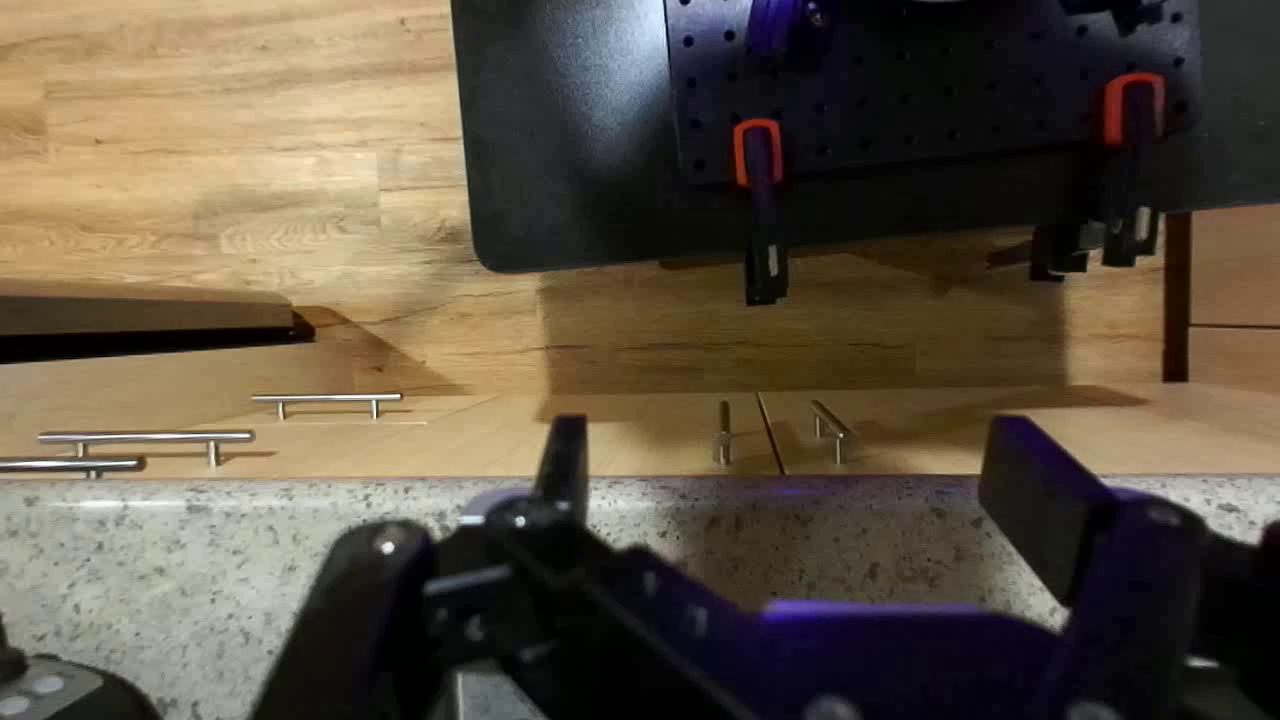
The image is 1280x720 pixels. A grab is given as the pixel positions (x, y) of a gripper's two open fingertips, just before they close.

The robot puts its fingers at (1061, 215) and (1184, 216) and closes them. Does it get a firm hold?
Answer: Yes

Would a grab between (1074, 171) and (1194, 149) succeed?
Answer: Yes

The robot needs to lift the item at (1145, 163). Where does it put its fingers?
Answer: [[1092, 171], [1166, 170]]

